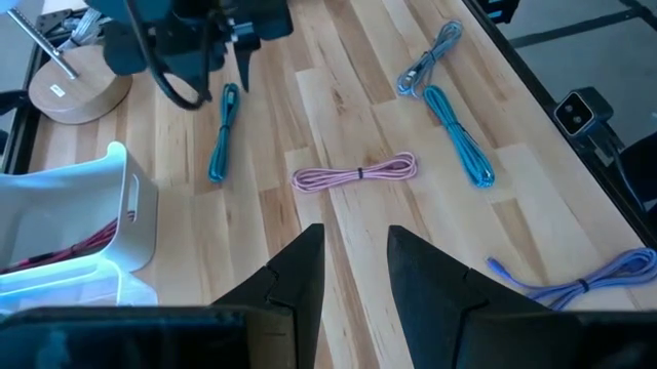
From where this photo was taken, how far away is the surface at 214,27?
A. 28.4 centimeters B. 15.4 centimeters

A

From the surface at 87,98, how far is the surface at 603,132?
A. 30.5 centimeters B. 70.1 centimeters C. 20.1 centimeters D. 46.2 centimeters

B

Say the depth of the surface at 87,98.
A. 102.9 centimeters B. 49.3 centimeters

B

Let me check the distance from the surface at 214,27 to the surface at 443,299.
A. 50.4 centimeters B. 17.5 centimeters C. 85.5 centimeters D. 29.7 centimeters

D

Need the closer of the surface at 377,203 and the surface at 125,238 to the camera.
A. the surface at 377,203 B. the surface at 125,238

B

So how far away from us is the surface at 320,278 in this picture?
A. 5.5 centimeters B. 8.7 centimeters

B

